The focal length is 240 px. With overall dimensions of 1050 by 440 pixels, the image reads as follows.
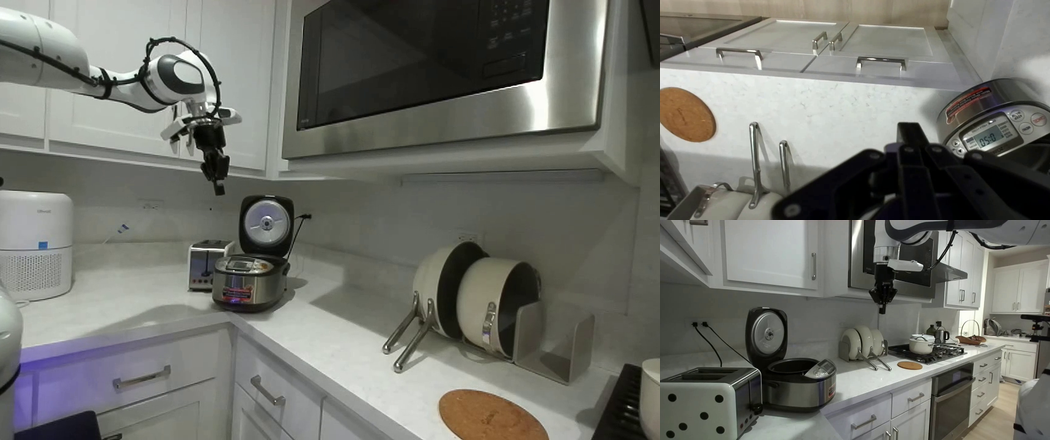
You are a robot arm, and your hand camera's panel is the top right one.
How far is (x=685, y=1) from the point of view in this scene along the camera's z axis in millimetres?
1456

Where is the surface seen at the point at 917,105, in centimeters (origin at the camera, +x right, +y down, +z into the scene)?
(15.2, -1.0, 58.9)

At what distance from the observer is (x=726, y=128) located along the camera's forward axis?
2.381ft

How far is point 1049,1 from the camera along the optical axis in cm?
44.2

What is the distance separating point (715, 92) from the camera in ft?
2.18

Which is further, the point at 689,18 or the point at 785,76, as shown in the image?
the point at 689,18

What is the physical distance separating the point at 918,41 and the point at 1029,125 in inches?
26.95

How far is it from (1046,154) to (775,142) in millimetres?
644

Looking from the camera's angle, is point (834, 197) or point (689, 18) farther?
point (689, 18)

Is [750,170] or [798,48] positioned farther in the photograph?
[798,48]

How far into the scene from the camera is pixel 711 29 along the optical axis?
1073 millimetres

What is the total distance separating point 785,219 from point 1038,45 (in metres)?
0.58

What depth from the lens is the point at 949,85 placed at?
1.893 ft

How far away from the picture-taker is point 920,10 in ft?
4.19

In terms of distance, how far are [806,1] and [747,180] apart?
98.5 cm

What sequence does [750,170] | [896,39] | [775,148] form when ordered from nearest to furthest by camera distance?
[775,148], [750,170], [896,39]

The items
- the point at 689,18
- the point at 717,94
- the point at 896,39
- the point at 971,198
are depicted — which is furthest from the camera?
the point at 689,18

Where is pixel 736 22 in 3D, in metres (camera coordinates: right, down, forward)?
(-0.576, -0.425, 1.214)

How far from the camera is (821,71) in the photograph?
672 mm

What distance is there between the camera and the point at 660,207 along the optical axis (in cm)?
97.8

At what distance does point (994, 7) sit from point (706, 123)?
82.1 cm

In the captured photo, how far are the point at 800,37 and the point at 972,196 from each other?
3.357 ft

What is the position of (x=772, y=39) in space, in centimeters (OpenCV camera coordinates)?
(-32.7, -28.0, 99.1)
